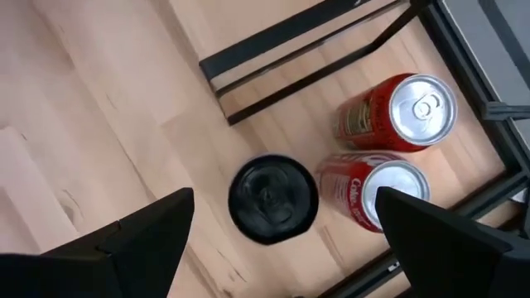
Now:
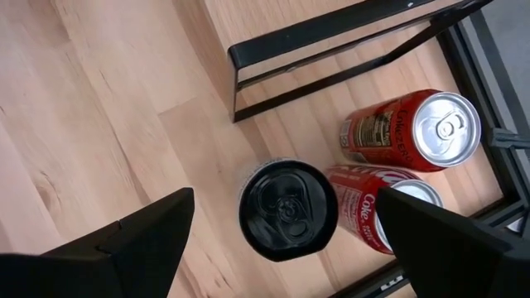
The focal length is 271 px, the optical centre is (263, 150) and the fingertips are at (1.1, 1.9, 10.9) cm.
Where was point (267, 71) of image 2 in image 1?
[242, 77]
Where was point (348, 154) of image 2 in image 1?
[341, 143]
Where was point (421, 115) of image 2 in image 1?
[397, 99]
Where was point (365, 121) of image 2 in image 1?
[351, 110]
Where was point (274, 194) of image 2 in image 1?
[258, 186]
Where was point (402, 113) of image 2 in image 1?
[380, 99]
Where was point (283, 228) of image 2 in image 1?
[270, 215]
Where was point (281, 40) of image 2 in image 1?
[244, 49]
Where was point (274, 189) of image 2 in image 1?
[257, 182]
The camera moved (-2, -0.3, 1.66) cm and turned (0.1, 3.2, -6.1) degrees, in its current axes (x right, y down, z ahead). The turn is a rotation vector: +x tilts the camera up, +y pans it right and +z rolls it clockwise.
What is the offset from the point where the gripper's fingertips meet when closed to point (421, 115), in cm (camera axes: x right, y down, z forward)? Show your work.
Same point in image 1: (397, 99)
Lens distortion: small
With the camera's turn undone = (397, 99) rotated by (-0.1, -3.2, 6.1) degrees = (383, 114)
Disparity in x = 383 − 421 = -38 px
Pixels from centre = 383 − 263 = 120 px
Depth = (focal length × move right − pixels from centre × move ahead) / disparity = (271 × (-2) − 120 × 1.66) / (-38) = (-542 − 199.2) / (-38) = -741.2 / (-38) = 19.5 cm
Right of the camera = (x − centre x) × depth / focal length = (421 − 263) × 19.5 / 271 = 11.4 cm
Down from the camera = (y − centre y) × depth / focal length = (115 − 150) × 19.5 / 271 = -2.5 cm
Offset = (right, down, depth) − fingertips = (11.4, -2.5, 19.5) − (1.1, 1.9, 10.9) = (10.3, -4.4, 8.6) cm
Between the fingers? no
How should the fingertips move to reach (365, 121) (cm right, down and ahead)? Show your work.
Same point in image 1: (351, 110)
Lens distortion: small
With the camera's turn undone = (351, 110) rotated by (-0.1, -3.2, 6.1) degrees = (338, 120)
Disparity in x = 338 − 365 = -27 px
Pixels from centre = 338 − 263 = 75 px
Depth = (focal length × move right − pixels from centre × move ahead) / disparity = (271 × (-2) − 75 × 1.66) / (-27) = (-542 − 124.5) / (-27) = -666.5 / (-27) = 24.7 cm
Right of the camera = (x − centre x) × depth / focal length = (365 − 263) × 24.7 / 271 = 9.3 cm
Down from the camera = (y − centre y) × depth / focal length = (121 − 150) × 24.7 / 271 = -2.6 cm
Offset = (right, down, depth) − fingertips = (9.3, -2.6, 24.7) − (1.1, 1.9, 10.9) = (8.2, -4.5, 13.8) cm
Between the fingers? no
